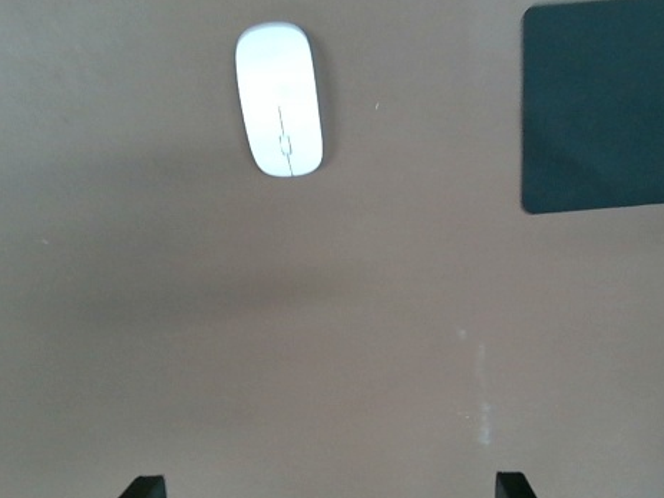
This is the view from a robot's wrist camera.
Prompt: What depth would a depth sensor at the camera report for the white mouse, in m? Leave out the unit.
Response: 0.42

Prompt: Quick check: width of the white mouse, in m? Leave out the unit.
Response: 0.06

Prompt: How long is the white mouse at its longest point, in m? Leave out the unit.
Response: 0.11

